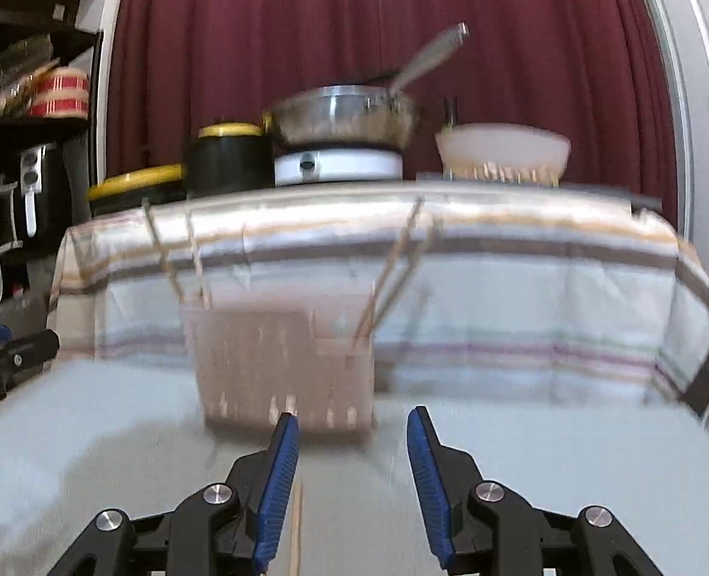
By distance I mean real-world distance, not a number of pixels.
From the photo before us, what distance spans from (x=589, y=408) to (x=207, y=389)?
1.427ft

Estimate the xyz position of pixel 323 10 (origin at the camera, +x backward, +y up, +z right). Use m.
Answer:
(-0.912, 0.864, -0.092)

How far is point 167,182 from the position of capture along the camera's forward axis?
2.643ft

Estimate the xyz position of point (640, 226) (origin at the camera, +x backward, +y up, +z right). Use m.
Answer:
(-0.397, 0.098, 0.391)

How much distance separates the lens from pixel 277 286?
541mm

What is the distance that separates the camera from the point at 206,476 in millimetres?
291

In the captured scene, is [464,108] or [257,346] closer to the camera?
[257,346]

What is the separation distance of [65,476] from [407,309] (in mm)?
469

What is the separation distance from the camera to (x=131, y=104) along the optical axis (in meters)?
1.041

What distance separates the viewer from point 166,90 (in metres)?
1.055

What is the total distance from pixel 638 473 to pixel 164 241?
0.743 metres

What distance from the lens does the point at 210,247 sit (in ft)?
1.840

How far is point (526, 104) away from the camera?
854 millimetres

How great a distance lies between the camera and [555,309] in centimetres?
44.3

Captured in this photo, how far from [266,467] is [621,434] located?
0.398 meters

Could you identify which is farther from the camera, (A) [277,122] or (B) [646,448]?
(A) [277,122]

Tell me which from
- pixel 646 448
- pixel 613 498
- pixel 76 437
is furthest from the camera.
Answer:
pixel 76 437

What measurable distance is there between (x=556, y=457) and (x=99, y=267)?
33.99 inches

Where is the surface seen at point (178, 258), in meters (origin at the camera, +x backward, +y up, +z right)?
(-0.584, 0.055, -0.299)

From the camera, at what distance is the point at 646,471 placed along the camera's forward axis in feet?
0.794

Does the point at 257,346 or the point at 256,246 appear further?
the point at 256,246

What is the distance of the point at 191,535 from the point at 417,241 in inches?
17.52

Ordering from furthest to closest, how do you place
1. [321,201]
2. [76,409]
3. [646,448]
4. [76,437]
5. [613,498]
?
[321,201] → [76,409] → [76,437] → [646,448] → [613,498]
